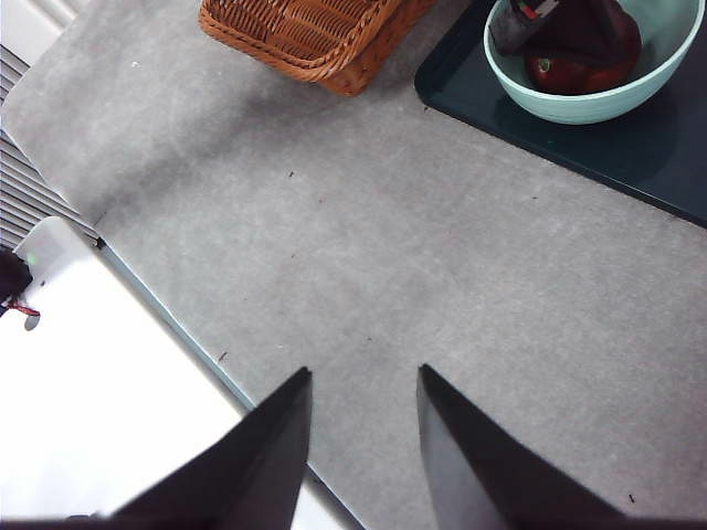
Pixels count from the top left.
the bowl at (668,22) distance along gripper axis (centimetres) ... 22.4
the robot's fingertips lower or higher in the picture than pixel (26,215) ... lower
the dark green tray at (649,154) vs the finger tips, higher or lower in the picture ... higher
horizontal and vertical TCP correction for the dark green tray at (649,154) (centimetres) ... 17.4 right, 2.4 up
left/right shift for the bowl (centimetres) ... 18.2 right
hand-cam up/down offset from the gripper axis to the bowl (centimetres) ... 9.9 up
